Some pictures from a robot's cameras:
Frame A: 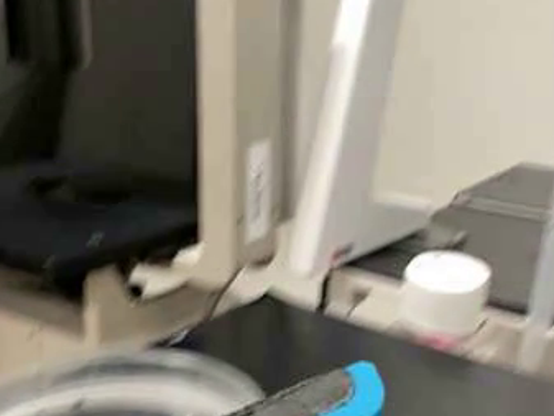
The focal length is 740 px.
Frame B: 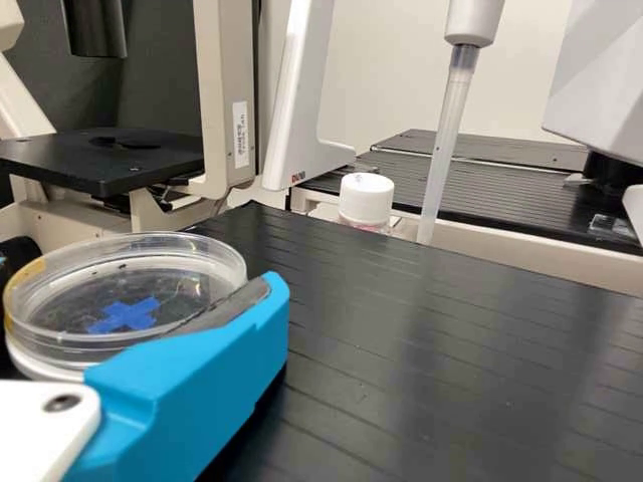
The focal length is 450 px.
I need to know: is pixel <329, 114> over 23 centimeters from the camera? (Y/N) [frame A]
Y.
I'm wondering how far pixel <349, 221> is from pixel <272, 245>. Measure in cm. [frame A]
5.2 centimeters.
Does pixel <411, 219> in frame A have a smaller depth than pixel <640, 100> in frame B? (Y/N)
N.
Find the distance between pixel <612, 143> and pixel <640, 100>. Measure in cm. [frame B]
4.2 centimeters.
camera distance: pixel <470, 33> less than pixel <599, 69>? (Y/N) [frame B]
Y.
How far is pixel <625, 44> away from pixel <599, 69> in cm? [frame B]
4.5 centimeters.
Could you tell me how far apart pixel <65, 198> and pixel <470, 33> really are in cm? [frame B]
41.6 centimeters.
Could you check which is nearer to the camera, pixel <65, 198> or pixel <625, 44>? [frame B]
Pixel <625, 44>.
